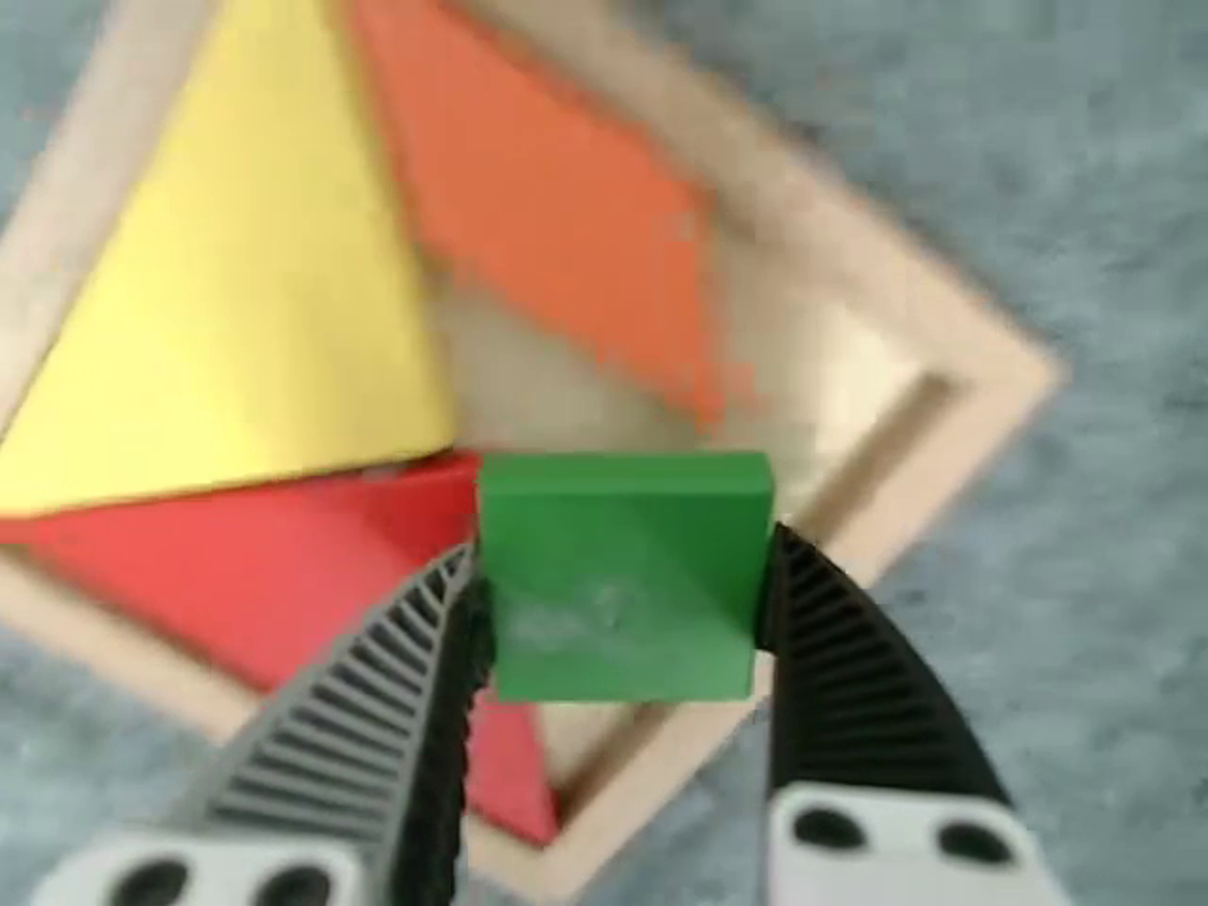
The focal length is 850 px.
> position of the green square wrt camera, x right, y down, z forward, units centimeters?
(0.3, 1.4, 11.3)
